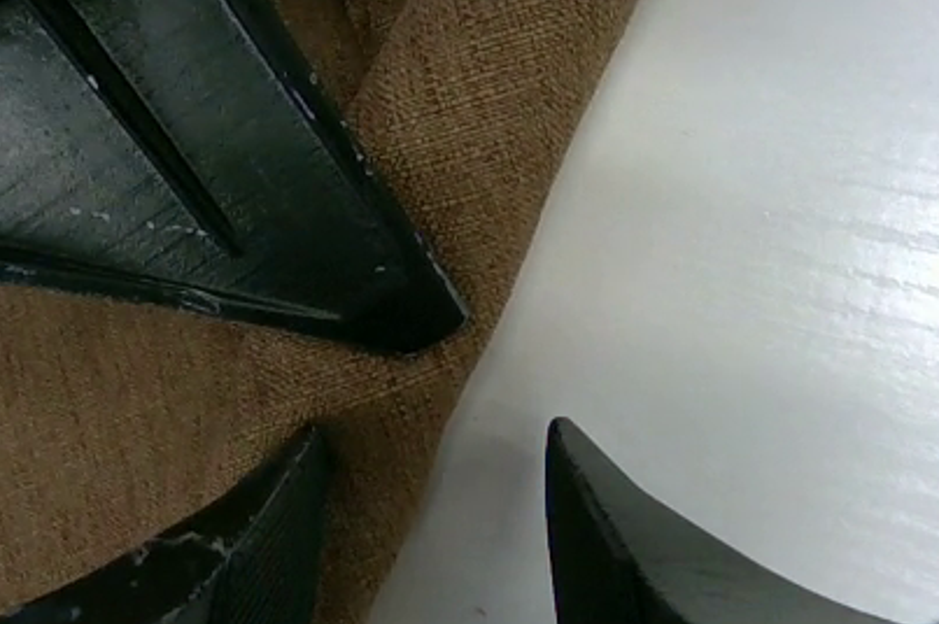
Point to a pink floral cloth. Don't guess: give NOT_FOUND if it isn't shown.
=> NOT_FOUND
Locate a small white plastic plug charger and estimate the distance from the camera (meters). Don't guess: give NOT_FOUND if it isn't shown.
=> NOT_FOUND
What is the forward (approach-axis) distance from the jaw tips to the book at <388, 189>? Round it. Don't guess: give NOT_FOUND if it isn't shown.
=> NOT_FOUND
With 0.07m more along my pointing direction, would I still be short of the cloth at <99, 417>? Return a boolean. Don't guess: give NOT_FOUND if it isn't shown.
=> False
